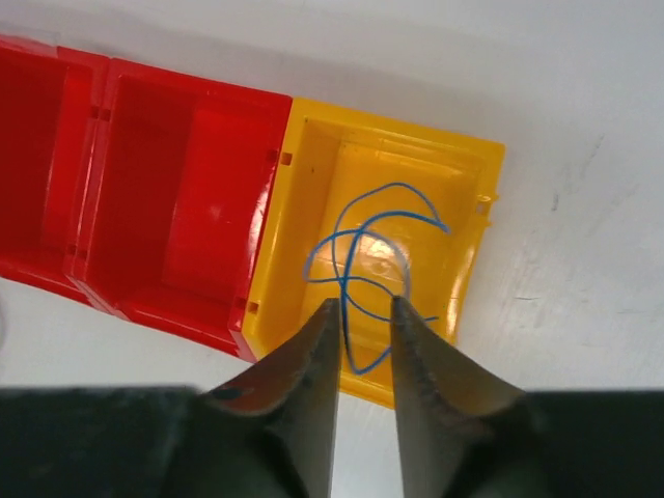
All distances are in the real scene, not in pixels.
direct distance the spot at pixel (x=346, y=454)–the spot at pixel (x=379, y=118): 0.250 meters
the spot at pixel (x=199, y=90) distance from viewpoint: 0.271 meters
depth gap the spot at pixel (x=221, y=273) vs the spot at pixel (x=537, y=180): 0.067 meters
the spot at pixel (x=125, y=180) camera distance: 0.308 meters
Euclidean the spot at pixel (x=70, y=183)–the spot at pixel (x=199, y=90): 0.189 meters
